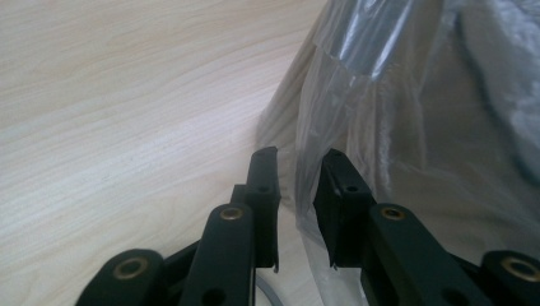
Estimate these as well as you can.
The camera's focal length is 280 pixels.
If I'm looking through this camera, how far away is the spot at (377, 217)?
0.070 m
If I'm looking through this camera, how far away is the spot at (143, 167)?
0.271 m
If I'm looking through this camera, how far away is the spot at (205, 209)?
0.281 m
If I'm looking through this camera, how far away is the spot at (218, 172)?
0.291 m
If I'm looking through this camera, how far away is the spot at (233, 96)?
0.310 m
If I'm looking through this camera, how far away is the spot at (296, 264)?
0.297 m
